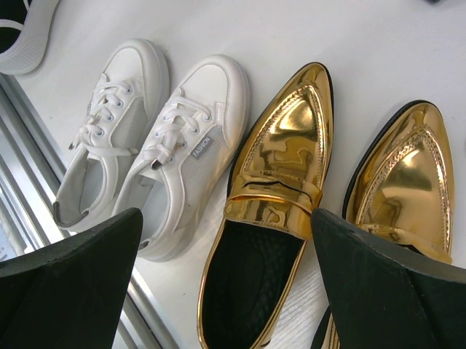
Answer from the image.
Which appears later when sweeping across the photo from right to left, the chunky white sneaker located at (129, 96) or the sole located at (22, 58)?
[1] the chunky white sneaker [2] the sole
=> 2
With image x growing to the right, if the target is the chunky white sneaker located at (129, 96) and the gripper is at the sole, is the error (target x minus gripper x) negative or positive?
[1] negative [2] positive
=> 2
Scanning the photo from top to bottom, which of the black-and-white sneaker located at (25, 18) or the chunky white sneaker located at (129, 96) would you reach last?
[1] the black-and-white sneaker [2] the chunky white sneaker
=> 2
